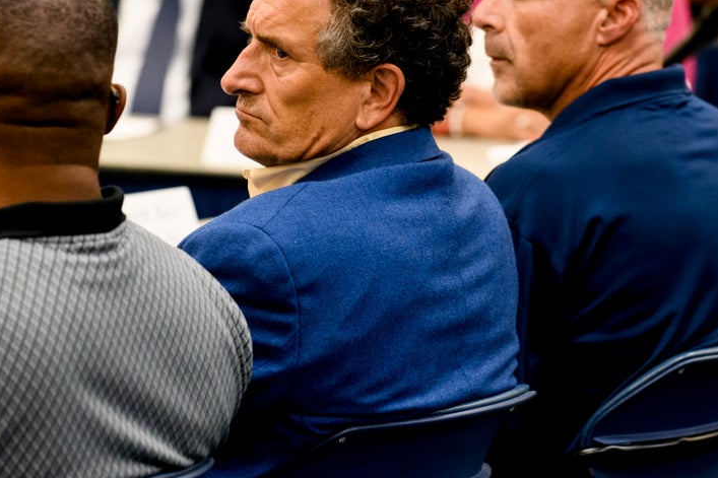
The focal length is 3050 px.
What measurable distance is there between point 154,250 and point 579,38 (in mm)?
1871

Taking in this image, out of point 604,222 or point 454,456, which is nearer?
point 454,456

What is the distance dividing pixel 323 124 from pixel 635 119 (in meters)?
0.76

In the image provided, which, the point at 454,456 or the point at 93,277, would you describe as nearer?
the point at 93,277

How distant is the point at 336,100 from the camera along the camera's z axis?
11.1 ft

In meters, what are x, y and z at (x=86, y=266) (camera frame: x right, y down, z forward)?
(-0.23, 0.02, 2.56)

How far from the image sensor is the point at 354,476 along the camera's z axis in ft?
9.83

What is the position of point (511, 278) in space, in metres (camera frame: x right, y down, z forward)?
(0.17, 0.04, 3.41)

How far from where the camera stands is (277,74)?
11.4 feet

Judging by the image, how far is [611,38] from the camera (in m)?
4.48

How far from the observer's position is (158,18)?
8.69 metres

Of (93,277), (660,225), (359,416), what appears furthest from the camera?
(660,225)

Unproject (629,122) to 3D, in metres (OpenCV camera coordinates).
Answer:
(0.36, -0.16, 4.06)

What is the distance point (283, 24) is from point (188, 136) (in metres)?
4.35

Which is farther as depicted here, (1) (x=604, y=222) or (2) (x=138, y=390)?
(1) (x=604, y=222)

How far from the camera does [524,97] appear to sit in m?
4.63

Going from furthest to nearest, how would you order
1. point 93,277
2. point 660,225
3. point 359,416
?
point 660,225, point 359,416, point 93,277

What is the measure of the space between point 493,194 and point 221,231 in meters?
0.65

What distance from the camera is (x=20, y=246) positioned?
252 cm

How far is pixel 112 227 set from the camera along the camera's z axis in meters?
2.66

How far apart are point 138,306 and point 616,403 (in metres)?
1.05

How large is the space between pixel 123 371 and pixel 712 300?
143cm

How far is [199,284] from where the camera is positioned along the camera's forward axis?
279cm
